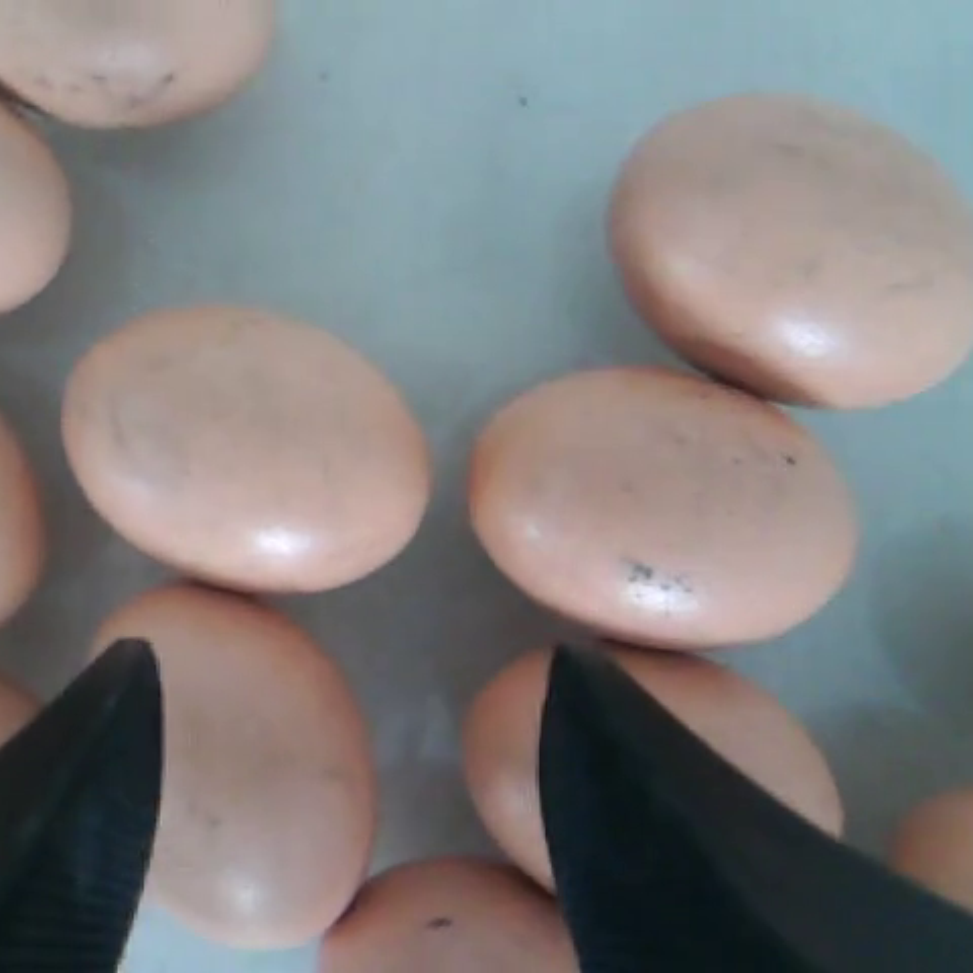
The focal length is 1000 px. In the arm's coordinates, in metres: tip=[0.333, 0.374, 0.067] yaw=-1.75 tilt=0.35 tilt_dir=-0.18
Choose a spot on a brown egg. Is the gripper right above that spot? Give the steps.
Brown egg: at (803, 254)
Where the gripper would land: (351, 617)
Offset right in the picture: about 0.060 m
Offset up in the picture: about 0.060 m
Picture right, in the arm's axes = (cos(yaw), sin(yaw)) = (cos(-1.75), sin(-1.75)) = (-0.178, -0.984)
Picture up, in the arm's axes = (-sin(yaw), cos(yaw)) = (0.984, -0.178)
Move = offset right * picture right + offset up * picture up = 0.060 * (-0.178, -0.984) + 0.060 * (0.984, -0.178) = (0.048, -0.070) m
Target = tip + move = (0.333, 0.374) + (0.048, -0.070) = (0.381, 0.304) m
Distance to move = sqrt(0.048^2 + (-0.070)^2) = 0.085 m
Lined up (within 0.02 m)? 0.085 >= 0.02, so no
